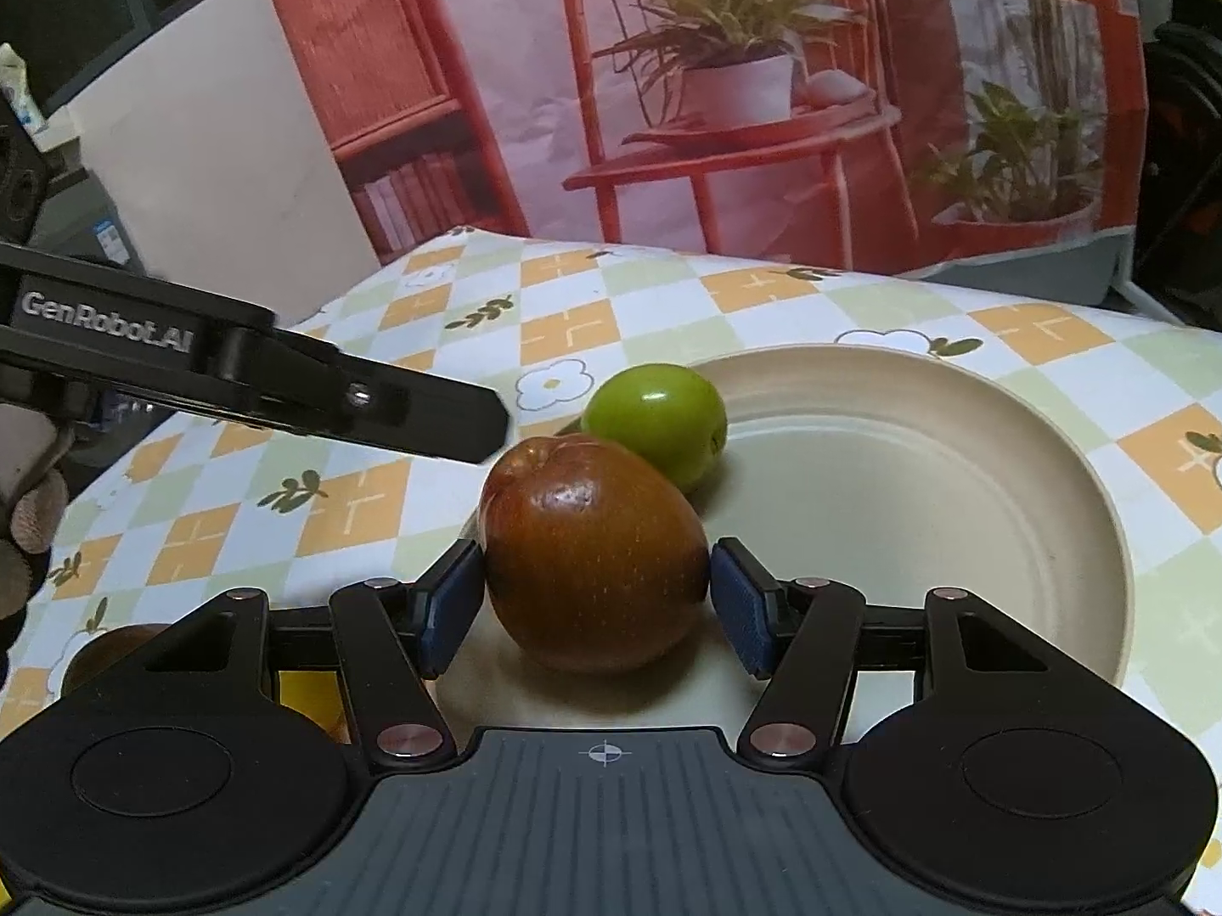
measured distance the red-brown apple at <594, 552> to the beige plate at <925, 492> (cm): 12
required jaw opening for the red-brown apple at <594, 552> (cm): 5
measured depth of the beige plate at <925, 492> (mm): 180
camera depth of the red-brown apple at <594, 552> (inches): 5
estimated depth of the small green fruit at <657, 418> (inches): 8
